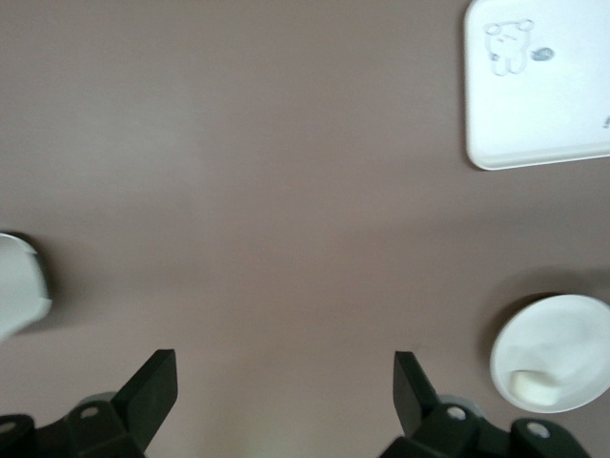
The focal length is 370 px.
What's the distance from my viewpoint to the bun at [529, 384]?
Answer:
569 mm
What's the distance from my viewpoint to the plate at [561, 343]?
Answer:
568 mm
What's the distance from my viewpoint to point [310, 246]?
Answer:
531 mm
